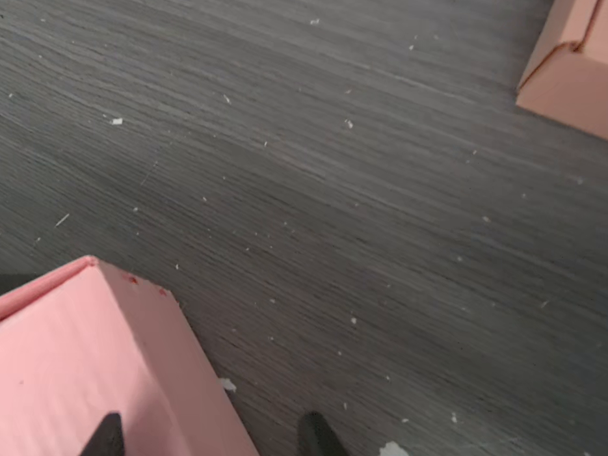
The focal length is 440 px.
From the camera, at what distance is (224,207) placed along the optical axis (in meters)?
0.21

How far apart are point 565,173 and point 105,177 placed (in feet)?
0.69

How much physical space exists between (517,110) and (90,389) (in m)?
0.20

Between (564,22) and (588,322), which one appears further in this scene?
(588,322)

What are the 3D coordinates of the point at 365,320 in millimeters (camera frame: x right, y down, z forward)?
(24, 37, 203)

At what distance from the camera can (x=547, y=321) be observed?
20.1cm

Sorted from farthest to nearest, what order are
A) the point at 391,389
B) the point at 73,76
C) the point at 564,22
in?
the point at 73,76 → the point at 391,389 → the point at 564,22

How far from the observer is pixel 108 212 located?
213 mm

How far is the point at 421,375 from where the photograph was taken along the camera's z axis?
20.0 centimetres

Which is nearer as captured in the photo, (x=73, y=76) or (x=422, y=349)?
(x=422, y=349)

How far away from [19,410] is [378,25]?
207 mm

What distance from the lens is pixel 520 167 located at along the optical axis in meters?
0.21

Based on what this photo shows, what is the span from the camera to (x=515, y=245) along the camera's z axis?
20.4 centimetres

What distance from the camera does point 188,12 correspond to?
222 millimetres

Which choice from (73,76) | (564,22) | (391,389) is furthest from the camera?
(73,76)

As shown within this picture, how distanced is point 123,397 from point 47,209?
15.7 cm

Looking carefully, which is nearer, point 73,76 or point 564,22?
point 564,22

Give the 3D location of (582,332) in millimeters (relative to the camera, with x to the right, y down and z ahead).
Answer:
(104, 36, 200)

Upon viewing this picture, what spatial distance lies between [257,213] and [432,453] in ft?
0.38

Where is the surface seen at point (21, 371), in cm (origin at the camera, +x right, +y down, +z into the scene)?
(-6.9, 3.3, 9.8)

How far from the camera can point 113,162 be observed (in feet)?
0.71

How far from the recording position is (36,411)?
0.315ft

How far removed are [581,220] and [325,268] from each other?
4.06 inches
